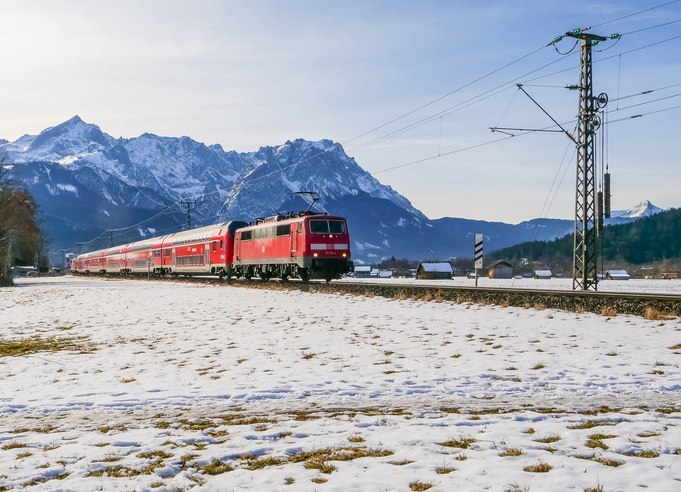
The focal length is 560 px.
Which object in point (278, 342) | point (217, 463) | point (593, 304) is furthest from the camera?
point (593, 304)

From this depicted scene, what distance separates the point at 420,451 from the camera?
582 cm

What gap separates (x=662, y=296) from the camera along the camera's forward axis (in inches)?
639

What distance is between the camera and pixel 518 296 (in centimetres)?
1941

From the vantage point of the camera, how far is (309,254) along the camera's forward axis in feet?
107

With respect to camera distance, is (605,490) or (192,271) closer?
(605,490)

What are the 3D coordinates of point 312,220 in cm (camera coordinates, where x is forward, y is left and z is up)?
(3284, 164, 147)

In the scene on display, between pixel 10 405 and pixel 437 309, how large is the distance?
45.5ft

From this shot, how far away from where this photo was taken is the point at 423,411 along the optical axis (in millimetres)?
7703

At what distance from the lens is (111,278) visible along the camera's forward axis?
229ft

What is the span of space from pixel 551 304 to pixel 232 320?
34.5 ft

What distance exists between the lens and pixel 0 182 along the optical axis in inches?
2253

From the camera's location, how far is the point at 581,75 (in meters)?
25.6

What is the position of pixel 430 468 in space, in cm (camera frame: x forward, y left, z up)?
(532, -85, -210)

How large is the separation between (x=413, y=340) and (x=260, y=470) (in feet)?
27.7

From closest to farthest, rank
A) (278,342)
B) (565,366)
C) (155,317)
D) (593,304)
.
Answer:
(565,366)
(278,342)
(593,304)
(155,317)

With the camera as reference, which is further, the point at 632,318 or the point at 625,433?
the point at 632,318

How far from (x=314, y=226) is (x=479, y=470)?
2793 centimetres

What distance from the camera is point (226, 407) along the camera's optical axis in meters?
8.31

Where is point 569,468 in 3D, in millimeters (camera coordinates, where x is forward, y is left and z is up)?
(5090, -2067, -2007)

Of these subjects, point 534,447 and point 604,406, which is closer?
point 534,447

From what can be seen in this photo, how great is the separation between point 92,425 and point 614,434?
6.43 metres

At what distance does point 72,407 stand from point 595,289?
2267 cm
